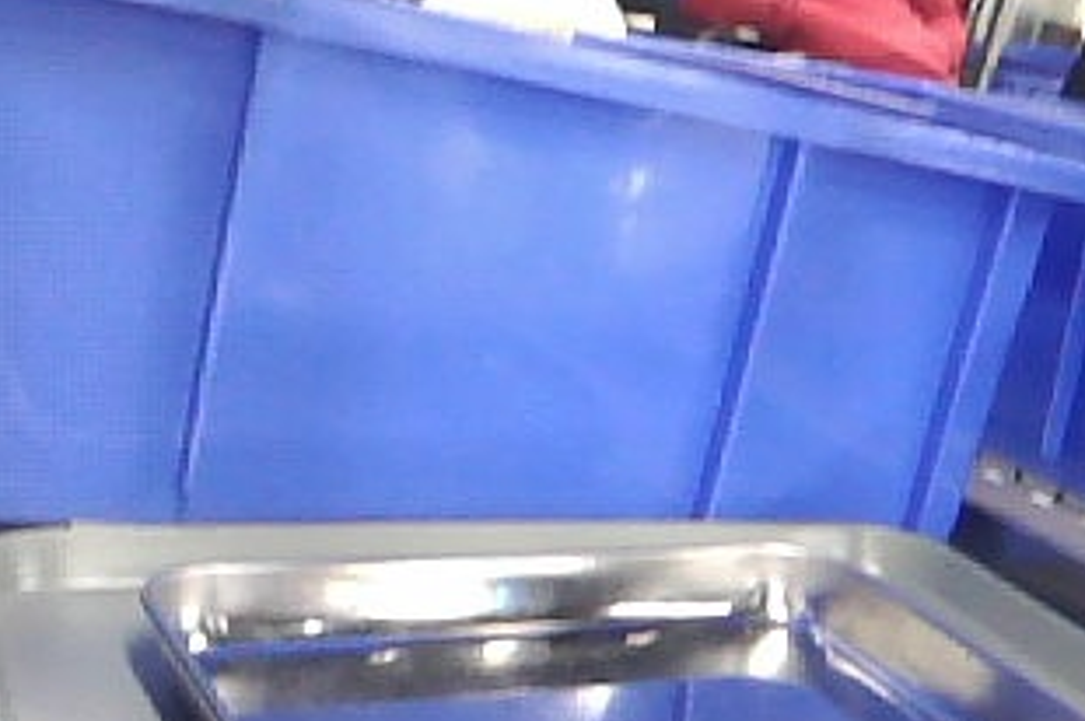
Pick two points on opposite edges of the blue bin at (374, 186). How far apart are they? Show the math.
Real size: about 16.6 cm
Edges: (320, 515), (405, 0)
Size in pixels = sqrt((405 - 320)^2 + (515 - 0)^2) = 522 px
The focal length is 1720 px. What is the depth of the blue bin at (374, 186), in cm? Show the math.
Distance from the camera = focal length * real size / size in pixels = 1720 * 16.6 / 522 = 54.7 cm
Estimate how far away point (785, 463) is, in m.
0.659
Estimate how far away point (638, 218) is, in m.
0.585
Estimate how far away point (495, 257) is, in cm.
56.3
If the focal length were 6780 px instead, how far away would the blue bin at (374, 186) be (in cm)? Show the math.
Distance from the camera = focal length * real size / size in pixels = 6780 * 16.6 / 522 = 215.6 cm
